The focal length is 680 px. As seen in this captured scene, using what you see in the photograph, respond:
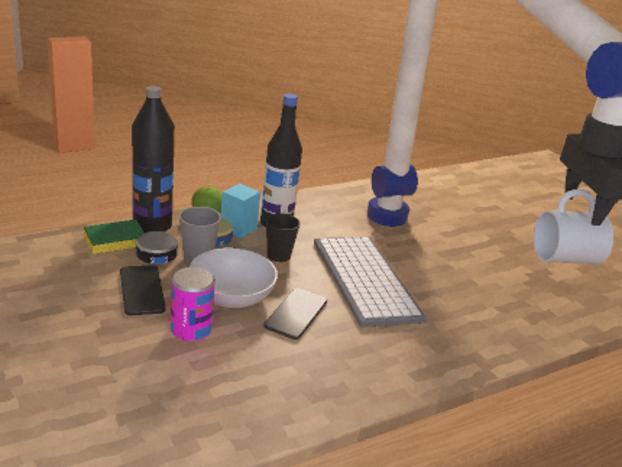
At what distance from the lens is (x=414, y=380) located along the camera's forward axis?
1145 mm

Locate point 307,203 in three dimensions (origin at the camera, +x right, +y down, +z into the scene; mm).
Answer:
(-10, -74, 1669)

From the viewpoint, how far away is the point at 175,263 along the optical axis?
1358 mm

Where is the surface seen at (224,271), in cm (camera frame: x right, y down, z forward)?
(-17.0, 7.4, 133.0)

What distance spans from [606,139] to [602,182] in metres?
0.06

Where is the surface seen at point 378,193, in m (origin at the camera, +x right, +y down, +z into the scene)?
(0.154, -0.093, 1.596)

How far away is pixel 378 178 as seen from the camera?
1591 mm

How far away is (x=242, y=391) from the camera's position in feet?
3.50

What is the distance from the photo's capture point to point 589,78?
99.1 cm

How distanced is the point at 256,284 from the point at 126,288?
249 millimetres

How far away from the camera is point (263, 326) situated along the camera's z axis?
1.21 metres

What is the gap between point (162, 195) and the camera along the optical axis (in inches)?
55.79

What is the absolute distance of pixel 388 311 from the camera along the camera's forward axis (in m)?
1.28

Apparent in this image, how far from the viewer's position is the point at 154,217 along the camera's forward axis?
143.3cm

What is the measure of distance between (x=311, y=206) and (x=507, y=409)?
954 millimetres

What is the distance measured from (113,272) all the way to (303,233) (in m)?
0.44

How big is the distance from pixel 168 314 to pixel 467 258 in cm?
68.4

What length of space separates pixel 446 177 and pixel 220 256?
820 mm
